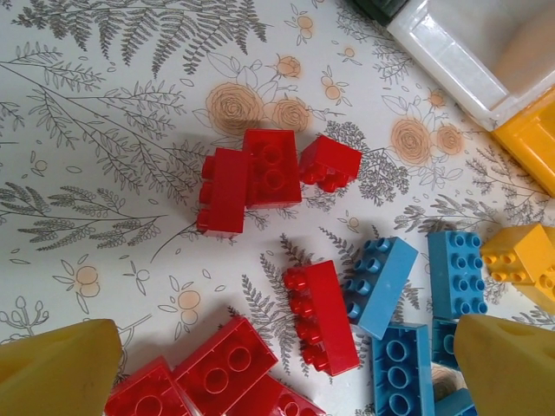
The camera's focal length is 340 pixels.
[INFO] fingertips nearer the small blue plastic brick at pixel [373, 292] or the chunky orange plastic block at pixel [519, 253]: the small blue plastic brick
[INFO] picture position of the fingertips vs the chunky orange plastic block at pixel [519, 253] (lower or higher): lower
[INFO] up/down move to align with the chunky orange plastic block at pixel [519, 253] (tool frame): down by 69 mm
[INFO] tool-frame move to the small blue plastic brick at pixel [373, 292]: right by 55 mm; down by 65 mm; forward by 94 mm
